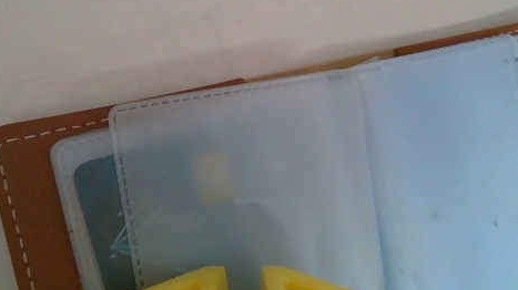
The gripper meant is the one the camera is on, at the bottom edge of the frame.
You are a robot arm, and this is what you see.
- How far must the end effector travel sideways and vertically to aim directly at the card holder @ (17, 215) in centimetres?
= 4.6 left / 1.7 up
